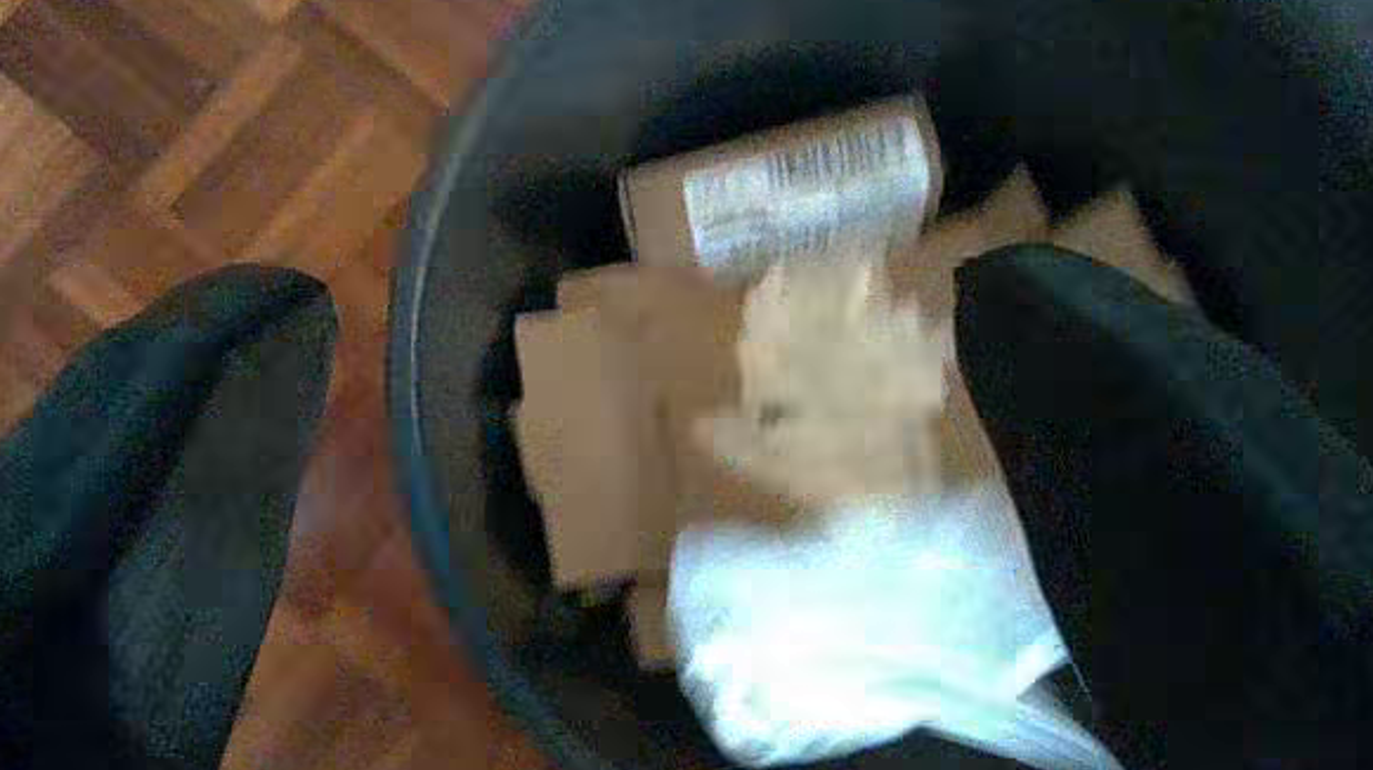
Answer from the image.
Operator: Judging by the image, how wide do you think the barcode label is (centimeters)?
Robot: Maybe 4.0 centimetres.
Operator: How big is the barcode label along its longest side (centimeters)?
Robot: It measures roughly 9.0 centimetres.
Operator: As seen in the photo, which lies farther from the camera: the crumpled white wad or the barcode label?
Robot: Probably the barcode label.
